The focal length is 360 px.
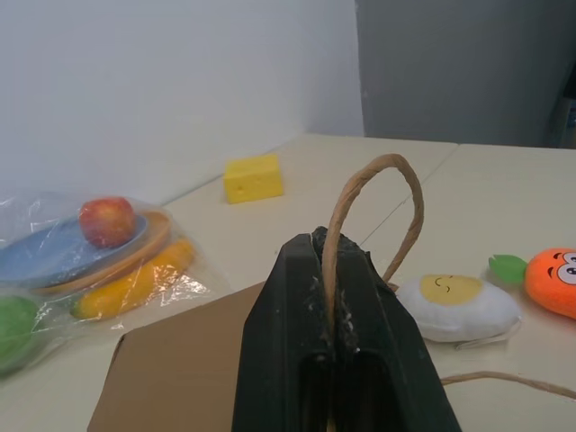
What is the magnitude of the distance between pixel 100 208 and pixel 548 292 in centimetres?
50.0

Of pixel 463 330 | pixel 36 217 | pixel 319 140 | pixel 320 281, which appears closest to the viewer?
pixel 320 281

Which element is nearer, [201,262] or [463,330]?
[463,330]

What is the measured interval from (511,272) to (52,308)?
461 millimetres

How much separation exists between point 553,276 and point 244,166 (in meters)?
0.484

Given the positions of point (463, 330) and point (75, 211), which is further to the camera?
point (75, 211)

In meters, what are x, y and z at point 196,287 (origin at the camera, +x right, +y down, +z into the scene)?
(-0.106, 0.082, 0.414)

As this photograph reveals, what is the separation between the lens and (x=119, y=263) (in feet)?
1.343

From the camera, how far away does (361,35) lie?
1.017m

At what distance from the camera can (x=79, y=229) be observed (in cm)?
47.5

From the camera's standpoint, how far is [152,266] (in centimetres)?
41.6

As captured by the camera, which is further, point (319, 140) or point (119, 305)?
point (319, 140)

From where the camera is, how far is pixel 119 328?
379mm

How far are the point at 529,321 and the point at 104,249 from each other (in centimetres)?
45.0

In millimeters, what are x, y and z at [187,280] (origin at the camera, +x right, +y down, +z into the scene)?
(-118, 75, 421)

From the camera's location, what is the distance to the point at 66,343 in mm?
375

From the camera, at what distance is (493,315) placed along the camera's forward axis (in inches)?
10.52

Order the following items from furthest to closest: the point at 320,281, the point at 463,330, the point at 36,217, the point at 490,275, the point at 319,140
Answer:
the point at 319,140 > the point at 36,217 > the point at 490,275 > the point at 463,330 > the point at 320,281

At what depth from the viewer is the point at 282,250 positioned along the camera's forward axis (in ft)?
0.254

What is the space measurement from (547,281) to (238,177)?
45.2cm

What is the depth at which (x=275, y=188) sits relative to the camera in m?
0.620

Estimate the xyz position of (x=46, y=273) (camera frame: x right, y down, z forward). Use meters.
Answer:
(-0.265, 0.061, 0.388)

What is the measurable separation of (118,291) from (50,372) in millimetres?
95
